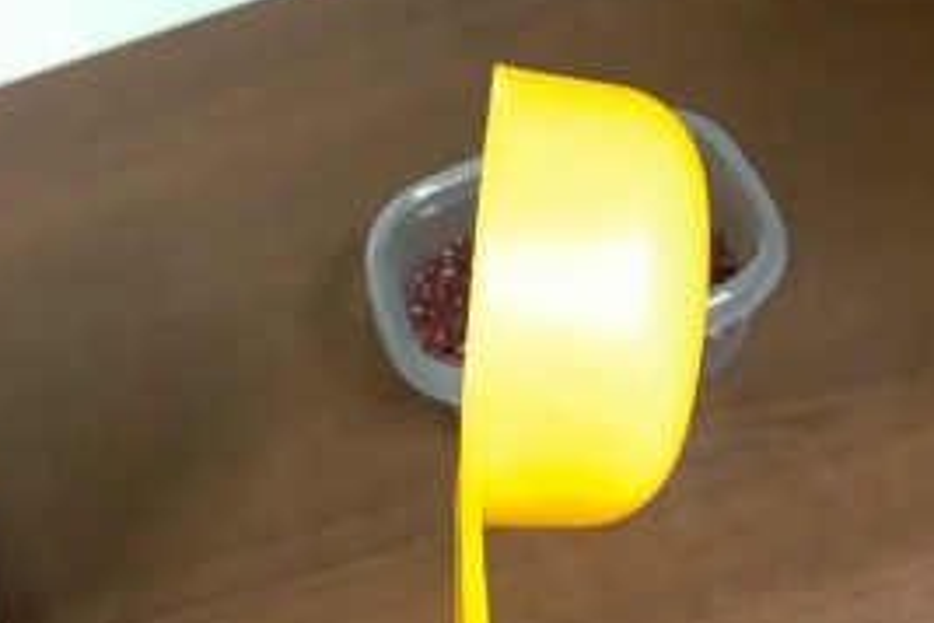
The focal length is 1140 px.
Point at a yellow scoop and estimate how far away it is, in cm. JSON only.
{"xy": [592, 250], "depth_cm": 12.7}
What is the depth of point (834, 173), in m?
0.55
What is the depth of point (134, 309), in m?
0.57
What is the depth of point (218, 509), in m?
0.49
